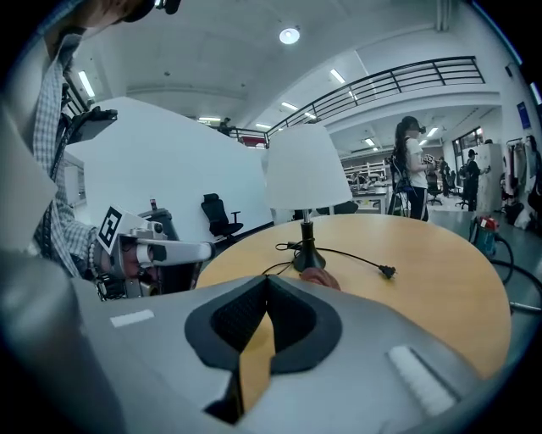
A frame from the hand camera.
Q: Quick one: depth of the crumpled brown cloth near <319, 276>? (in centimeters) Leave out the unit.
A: 23.8
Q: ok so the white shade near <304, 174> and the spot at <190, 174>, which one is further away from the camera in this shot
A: spot at <190, 174>
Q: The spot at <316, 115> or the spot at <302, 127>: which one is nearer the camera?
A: spot at <302, 127>
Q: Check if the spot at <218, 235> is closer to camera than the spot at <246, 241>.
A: Nope
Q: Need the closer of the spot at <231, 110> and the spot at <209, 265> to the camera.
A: spot at <209, 265>
